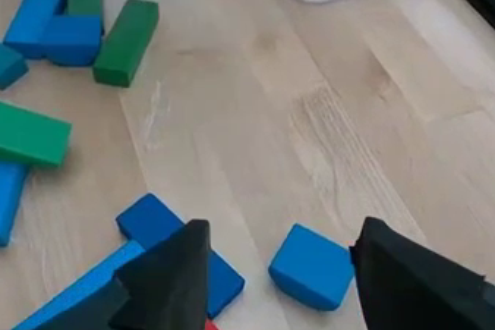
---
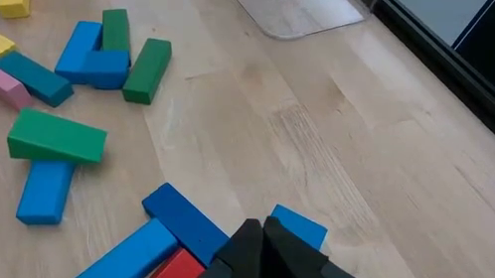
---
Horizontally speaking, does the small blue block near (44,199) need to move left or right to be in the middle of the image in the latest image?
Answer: right
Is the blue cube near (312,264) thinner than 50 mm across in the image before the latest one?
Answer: yes
